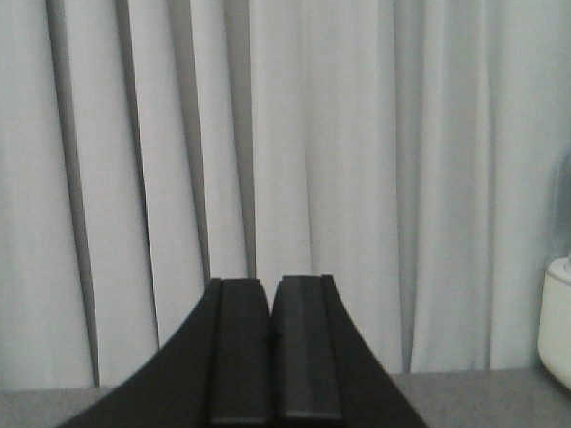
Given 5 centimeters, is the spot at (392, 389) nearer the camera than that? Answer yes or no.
No
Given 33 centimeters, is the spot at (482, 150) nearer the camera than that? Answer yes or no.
No
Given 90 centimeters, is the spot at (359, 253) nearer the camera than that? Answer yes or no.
Yes
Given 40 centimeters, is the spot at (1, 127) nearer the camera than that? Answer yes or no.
No
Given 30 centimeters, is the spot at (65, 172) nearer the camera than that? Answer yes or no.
No
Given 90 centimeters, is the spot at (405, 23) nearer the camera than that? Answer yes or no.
Yes
